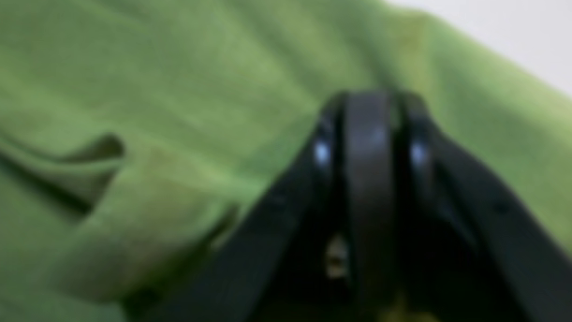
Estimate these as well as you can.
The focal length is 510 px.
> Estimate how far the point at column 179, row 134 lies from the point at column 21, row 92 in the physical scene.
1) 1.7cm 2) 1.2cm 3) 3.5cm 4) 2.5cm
3
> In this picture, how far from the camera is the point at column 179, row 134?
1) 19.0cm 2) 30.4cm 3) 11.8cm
3
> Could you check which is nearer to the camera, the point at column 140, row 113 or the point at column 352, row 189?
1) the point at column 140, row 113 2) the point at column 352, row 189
2
